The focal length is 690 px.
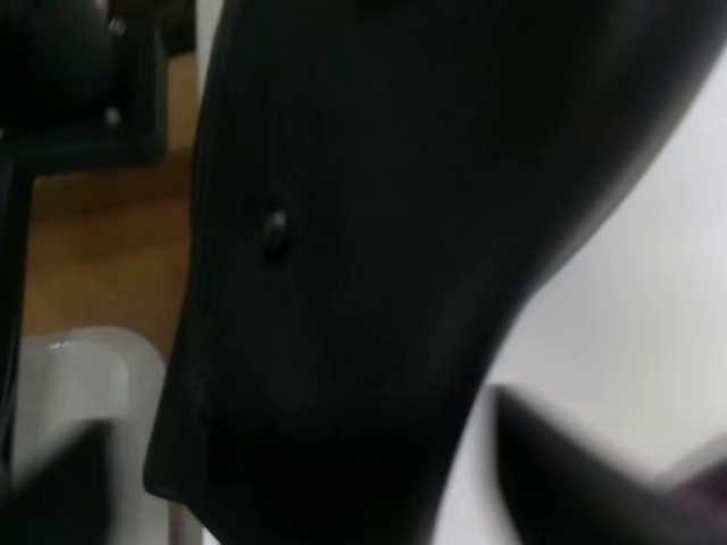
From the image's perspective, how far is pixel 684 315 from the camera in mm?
395

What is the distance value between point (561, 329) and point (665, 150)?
0.137 m

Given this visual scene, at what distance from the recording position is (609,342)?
0.394 m

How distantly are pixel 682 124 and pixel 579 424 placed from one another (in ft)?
0.678

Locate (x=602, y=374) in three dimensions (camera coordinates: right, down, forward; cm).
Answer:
(12.8, 4.8, 38.7)

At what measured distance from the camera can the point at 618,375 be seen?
1.266ft

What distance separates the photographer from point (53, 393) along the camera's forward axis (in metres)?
0.411

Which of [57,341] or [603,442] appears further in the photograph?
[57,341]

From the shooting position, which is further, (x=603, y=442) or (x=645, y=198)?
(x=645, y=198)

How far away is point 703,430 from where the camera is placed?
37.0 centimetres

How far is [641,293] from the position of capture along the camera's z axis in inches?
15.86

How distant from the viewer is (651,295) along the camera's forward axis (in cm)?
40.2

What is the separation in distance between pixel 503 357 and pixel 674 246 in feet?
0.398

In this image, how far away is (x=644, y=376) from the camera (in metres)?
0.384

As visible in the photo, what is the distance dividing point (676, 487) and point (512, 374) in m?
0.099

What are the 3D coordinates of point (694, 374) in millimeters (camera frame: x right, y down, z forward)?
(176, 47, 382)

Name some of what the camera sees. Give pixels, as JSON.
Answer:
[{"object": "case", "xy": [341, 227]}]
